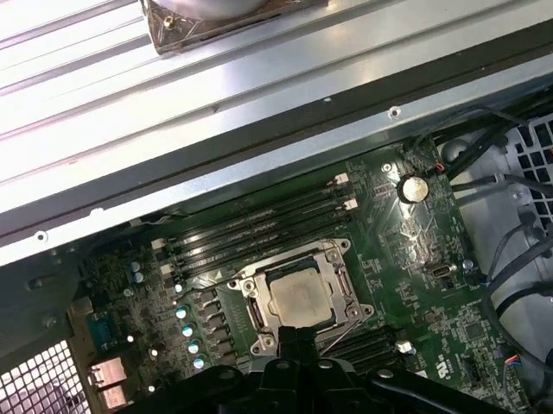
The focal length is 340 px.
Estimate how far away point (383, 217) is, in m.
0.272
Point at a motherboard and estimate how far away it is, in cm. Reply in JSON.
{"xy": [354, 250], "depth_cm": 27.1}
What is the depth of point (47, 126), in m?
0.300
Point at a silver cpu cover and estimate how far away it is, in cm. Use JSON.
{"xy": [298, 288], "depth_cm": 26.3}
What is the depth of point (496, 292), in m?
0.282
